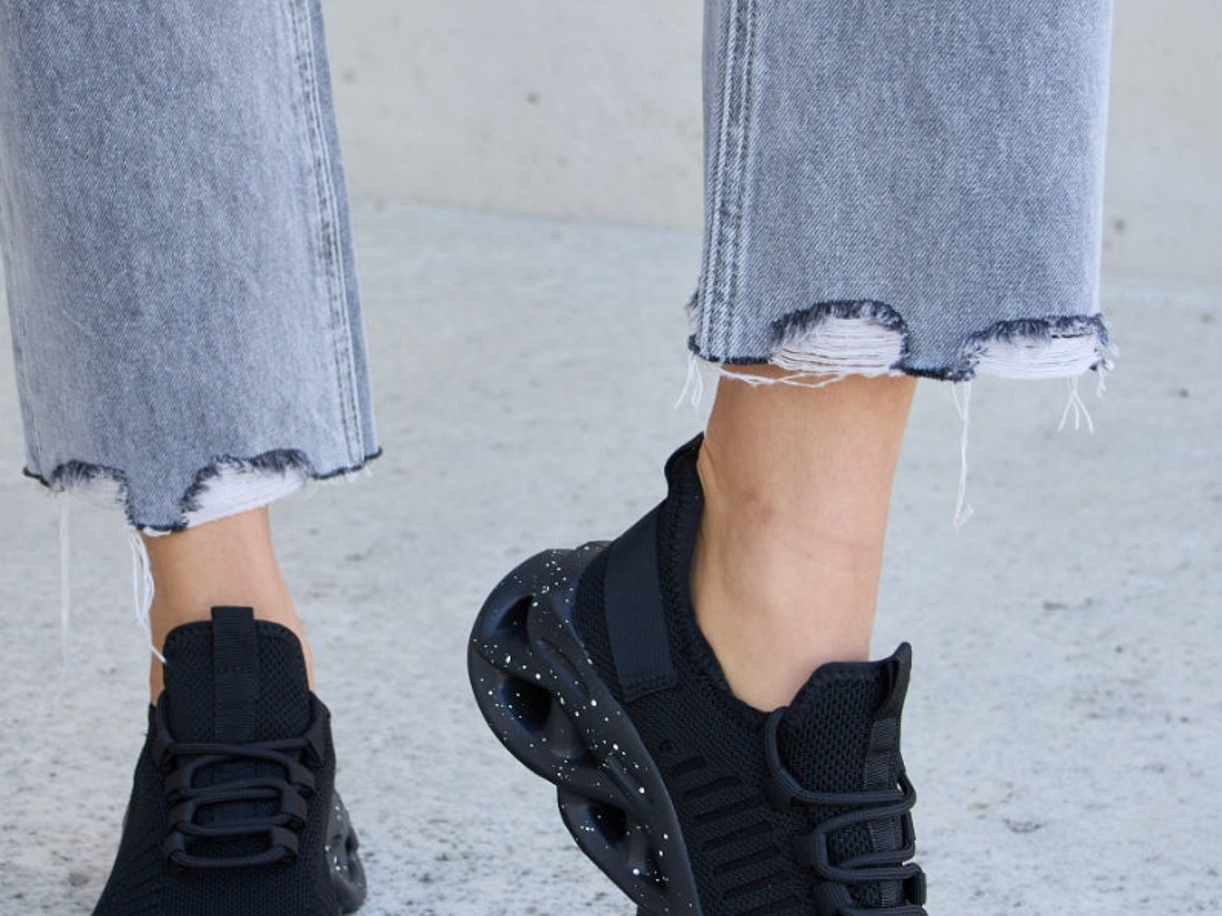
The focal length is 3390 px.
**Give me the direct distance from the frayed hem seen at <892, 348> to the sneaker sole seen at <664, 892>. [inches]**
7.8 inches.

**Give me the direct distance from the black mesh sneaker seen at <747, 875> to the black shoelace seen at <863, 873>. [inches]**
1.5 inches.

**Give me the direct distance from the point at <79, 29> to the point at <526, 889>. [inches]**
15.3 inches.

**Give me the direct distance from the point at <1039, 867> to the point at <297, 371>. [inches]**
14.7 inches.

